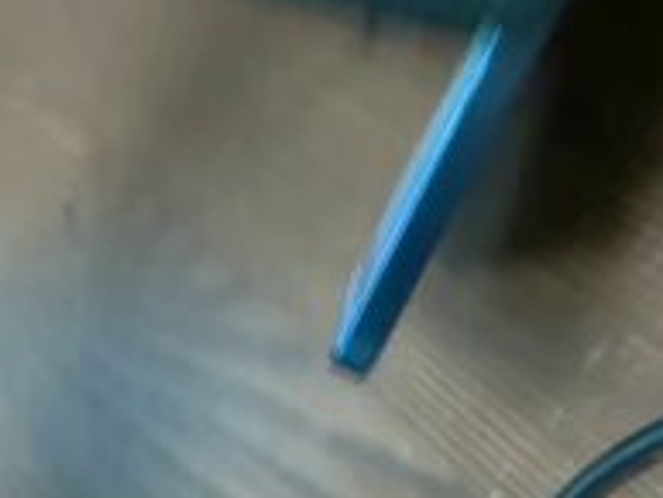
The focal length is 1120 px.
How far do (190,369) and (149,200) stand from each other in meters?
0.08

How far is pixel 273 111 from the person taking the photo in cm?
35.8

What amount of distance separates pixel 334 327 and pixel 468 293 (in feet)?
0.17

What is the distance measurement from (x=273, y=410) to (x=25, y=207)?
9.45 inches

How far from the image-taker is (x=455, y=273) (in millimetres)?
275

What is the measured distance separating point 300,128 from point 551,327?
0.13m

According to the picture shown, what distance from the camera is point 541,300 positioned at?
250mm

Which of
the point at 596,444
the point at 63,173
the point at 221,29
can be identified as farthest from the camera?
the point at 63,173

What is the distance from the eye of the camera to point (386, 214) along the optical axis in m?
0.30

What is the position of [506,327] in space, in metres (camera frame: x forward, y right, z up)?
(0.258, 0.041, -0.018)

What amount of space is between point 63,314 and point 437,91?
0.23m

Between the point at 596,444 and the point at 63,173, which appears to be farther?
the point at 63,173

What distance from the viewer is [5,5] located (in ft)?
1.98

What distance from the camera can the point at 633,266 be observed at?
232 mm

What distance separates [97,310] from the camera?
0.44 meters

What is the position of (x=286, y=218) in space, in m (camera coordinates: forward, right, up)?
(0.341, -0.013, 0.009)

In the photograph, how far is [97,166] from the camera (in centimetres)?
46.2

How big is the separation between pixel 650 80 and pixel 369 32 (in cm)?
10.8

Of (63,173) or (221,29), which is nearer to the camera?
(221,29)

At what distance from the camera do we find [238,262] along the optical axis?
14.11 inches

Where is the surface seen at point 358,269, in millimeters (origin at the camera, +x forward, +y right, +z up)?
(307, 8, -6)

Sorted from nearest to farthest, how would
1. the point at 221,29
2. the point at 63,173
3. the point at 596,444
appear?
1. the point at 596,444
2. the point at 221,29
3. the point at 63,173
